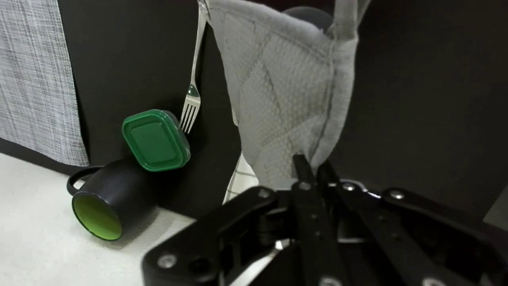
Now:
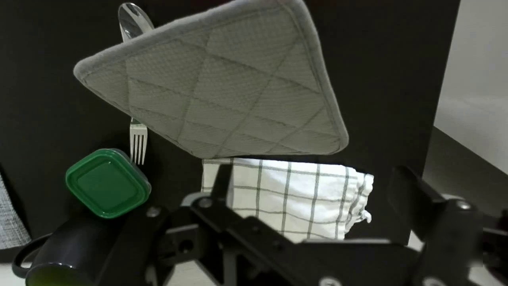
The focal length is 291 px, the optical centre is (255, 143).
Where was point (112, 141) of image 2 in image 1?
[169, 103]
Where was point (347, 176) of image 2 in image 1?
hidden
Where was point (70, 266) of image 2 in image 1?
[106, 201]
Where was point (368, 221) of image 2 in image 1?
hidden
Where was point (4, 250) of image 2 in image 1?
[67, 166]
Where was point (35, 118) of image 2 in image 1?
[112, 66]
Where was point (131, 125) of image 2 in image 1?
[188, 95]
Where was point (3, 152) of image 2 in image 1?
[83, 87]
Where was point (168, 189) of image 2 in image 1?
[205, 161]
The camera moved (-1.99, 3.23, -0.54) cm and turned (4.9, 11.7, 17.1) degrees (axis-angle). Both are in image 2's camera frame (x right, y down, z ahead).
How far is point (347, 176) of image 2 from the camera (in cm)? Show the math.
Same point in image 1: hidden, so can't triangulate
Estimated depth ~ 39.0 cm
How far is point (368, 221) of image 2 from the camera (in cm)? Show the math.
Same point in image 1: hidden, so can't triangulate
Estimated depth ~ 43.6 cm
